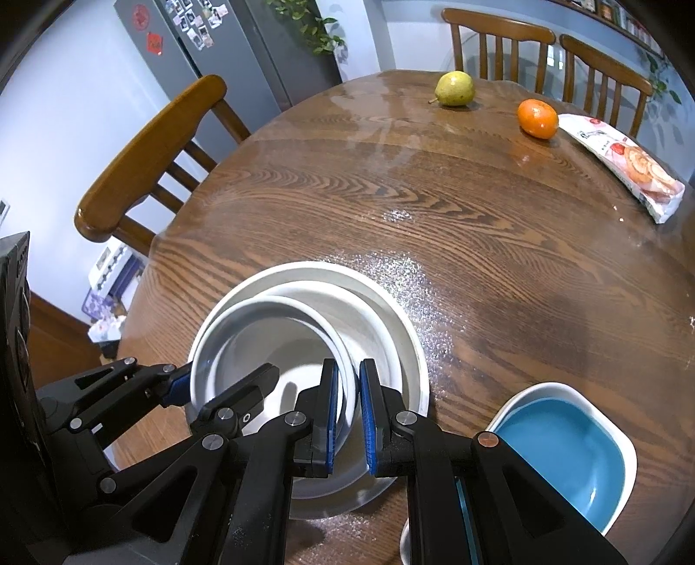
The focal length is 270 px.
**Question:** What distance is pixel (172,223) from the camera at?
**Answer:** 32.7 centimeters

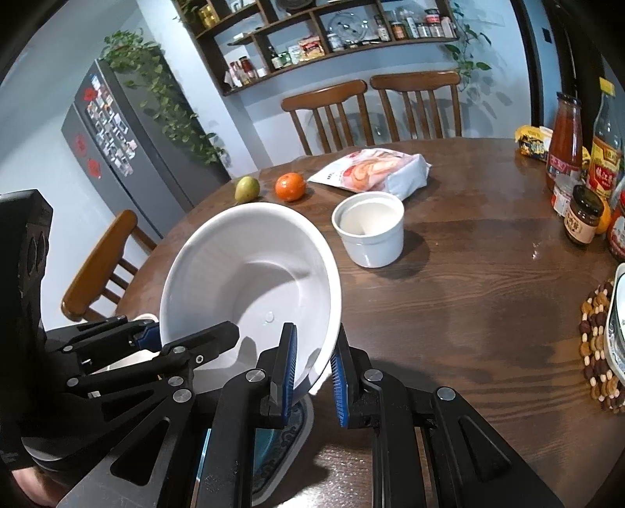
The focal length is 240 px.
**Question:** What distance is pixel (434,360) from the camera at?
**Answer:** 18.7 centimeters

